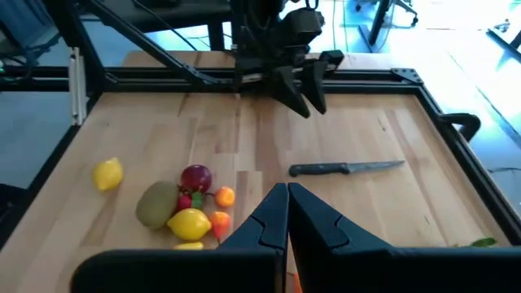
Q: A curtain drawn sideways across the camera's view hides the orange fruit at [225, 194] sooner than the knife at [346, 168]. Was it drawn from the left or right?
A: left
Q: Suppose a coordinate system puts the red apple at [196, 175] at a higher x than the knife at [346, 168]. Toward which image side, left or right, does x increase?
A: left
